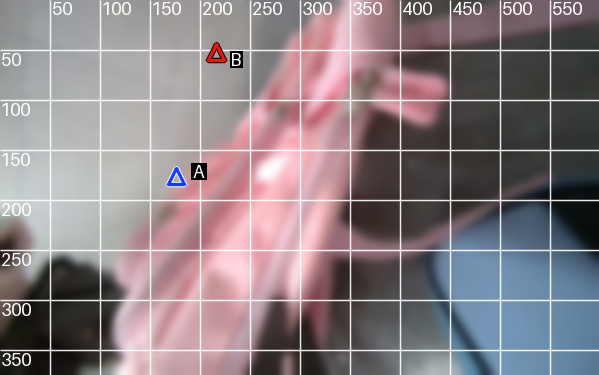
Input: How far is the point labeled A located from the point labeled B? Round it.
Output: 14 inches.
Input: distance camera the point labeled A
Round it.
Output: 24 inches.
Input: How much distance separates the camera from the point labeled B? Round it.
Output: 23 inches.
